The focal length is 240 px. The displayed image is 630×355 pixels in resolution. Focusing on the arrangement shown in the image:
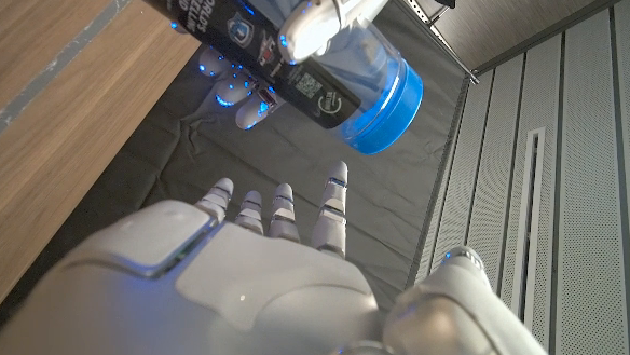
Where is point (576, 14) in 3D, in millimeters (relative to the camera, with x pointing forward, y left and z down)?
(1467, -1524, -876)

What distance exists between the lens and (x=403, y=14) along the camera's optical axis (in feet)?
2.92

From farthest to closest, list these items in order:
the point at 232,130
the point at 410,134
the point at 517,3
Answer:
1. the point at 517,3
2. the point at 410,134
3. the point at 232,130

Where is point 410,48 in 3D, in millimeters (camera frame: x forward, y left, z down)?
(888, -343, -431)

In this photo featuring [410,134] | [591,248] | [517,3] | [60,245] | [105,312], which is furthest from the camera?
[517,3]

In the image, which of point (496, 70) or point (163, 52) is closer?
point (163, 52)

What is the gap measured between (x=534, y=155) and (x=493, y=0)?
928 millimetres

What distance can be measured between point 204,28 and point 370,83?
9.4 centimetres

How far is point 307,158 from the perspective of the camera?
0.65m

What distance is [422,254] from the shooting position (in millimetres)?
799

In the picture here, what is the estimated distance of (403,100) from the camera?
157 millimetres

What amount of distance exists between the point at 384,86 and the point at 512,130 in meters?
1.80

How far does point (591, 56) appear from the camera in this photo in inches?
53.20

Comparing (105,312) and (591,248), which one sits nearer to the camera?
(105,312)

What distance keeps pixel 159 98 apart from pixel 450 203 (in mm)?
1683

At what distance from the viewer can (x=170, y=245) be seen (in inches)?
2.35

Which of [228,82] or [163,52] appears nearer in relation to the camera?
[228,82]

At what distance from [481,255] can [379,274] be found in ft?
3.08

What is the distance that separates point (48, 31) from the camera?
0.21m

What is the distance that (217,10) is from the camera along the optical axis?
114 mm

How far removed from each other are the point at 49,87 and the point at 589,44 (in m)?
2.21

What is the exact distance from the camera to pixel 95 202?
1.413 feet

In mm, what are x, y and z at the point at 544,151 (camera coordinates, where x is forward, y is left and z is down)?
(1309, -1217, -125)
